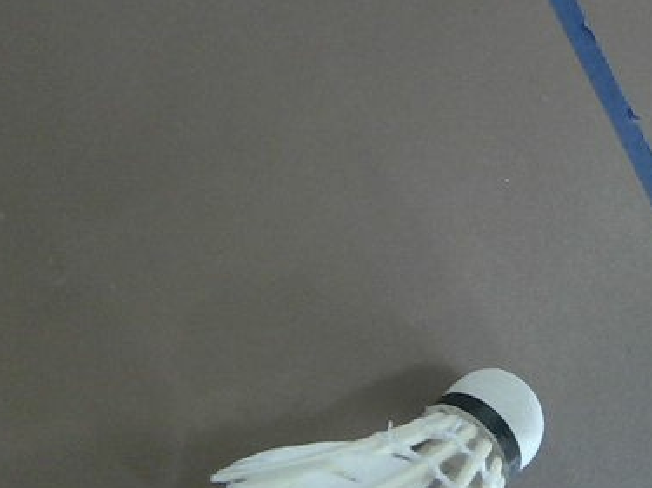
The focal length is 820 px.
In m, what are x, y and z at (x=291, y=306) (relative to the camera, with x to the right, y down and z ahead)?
(-0.008, 0.016, 0.205)

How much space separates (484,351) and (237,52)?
0.347ft

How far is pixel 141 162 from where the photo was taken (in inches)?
7.50

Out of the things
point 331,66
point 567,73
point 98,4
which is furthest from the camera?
point 567,73

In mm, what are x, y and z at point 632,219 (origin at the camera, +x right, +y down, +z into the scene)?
(98, -8, 256)

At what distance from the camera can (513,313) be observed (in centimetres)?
23.5

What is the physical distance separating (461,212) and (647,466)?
108 millimetres

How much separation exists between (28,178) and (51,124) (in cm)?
1.3

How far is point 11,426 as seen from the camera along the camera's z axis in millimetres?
178

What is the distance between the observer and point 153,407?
0.19 meters

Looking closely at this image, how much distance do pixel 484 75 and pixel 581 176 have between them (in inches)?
1.81

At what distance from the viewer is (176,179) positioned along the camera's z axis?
0.19m

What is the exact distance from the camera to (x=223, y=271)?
19.8cm

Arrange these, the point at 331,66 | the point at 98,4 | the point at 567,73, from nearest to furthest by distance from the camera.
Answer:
1. the point at 98,4
2. the point at 331,66
3. the point at 567,73

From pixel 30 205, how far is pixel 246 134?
5.1 centimetres

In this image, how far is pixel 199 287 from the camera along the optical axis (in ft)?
0.64

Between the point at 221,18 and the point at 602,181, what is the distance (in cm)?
12.8

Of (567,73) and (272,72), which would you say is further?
(567,73)

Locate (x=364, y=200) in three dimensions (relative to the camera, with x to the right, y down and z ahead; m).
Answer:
(0.010, -0.011, 0.215)

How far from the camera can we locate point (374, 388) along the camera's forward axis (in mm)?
214

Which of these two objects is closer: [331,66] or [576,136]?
[331,66]

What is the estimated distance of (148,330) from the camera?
0.19 metres

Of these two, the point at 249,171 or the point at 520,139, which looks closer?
the point at 249,171
